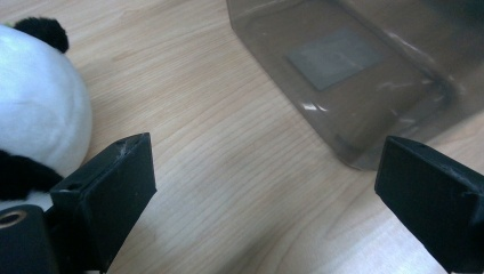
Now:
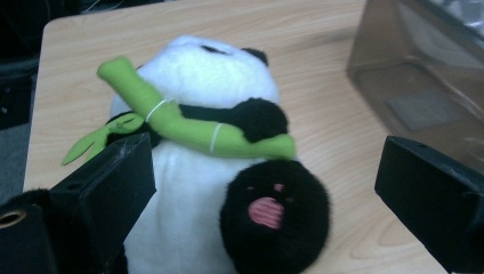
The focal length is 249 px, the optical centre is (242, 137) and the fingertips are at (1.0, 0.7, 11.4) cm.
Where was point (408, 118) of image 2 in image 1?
[314, 73]
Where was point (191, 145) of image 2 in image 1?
out of view
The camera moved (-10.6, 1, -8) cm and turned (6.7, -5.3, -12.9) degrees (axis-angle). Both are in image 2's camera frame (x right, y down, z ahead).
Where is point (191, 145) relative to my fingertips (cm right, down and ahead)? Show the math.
In image 1: out of view, so can't triangulate
Depth ≈ 14.2 cm
Right of the camera = (x - centre x) · depth / focal length = (191 - 242) · 14.2 / 249 = -2.9 cm
Down from the camera = (y - centre y) · depth / focal length = (145 - 137) · 14.2 / 249 = 0.5 cm
Offset = (right, down, depth) - fingertips = (-2.9, 0.5, 14.2) - (1.0, 0.7, 11.4) = (-3.9, -0.2, 2.8) cm
Between the fingers? no
